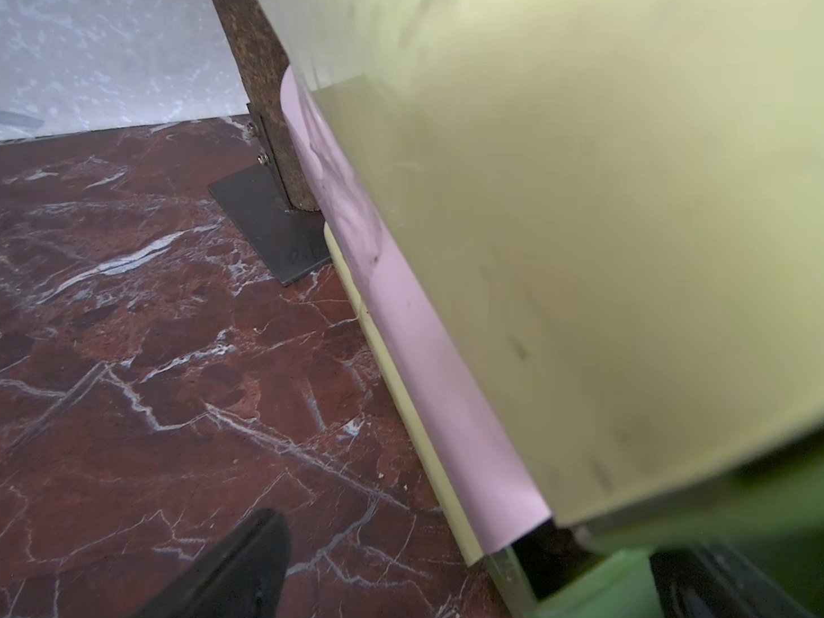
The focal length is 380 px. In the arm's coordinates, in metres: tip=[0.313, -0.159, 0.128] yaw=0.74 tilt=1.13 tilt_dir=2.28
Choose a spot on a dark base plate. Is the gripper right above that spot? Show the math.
Dark base plate: pixel (283, 232)
Going straight down, the gripper lands at: (453, 575)
Error right in the image ~ -0.144 m
Error up in the image ~ 0.219 m
Image right, in the arm's axes = (cos(yaw), sin(yaw)) = (cos(0.74), sin(0.74)) = (0.738, 0.674)
Image up, in the arm's axes = (-sin(yaw), cos(yaw)) = (-0.674, 0.738)
Move = error right * image right + error up * image up = -0.144 * (0.738, 0.674) + 0.219 * (-0.674, 0.738) = (-0.254, 0.065) m
New position = tip + move = (0.313, -0.159) + (-0.254, 0.065) = (0.059, -0.094) m
Distance to move = sqrt((-0.254)**2 + 0.065**2) = 0.262 m
Lined up (within 0.02 m)? 0.262 >= 0.02, so no
